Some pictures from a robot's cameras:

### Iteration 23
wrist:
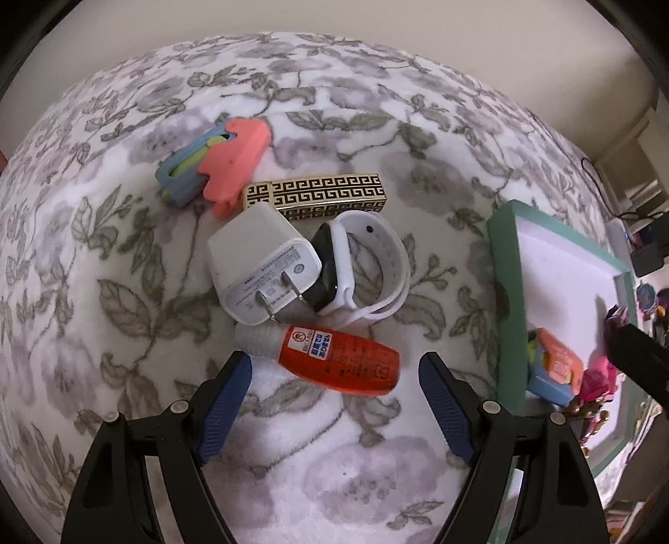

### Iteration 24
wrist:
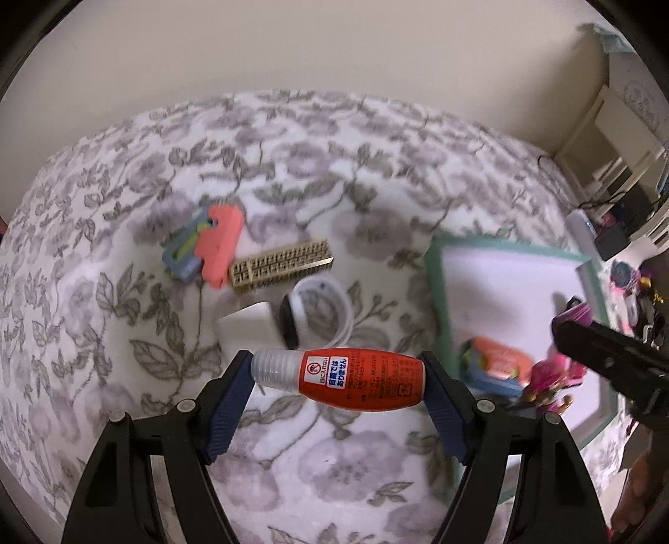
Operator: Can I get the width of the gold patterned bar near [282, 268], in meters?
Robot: Close to 0.026 m.
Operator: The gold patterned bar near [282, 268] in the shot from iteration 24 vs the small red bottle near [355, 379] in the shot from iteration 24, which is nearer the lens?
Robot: It looks like the small red bottle is nearer.
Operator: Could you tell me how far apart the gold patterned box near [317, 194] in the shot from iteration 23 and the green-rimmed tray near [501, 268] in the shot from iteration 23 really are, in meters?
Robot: approx 0.124 m
